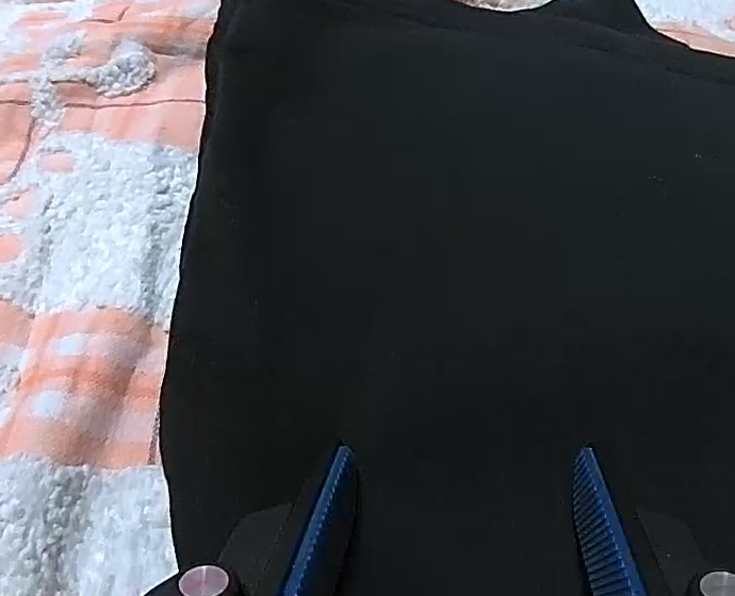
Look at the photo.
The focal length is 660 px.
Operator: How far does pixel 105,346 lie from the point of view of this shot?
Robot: about 16.3 centimeters
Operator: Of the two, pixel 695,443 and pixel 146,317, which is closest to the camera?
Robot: pixel 695,443
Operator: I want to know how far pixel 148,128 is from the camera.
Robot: about 21.4 centimeters
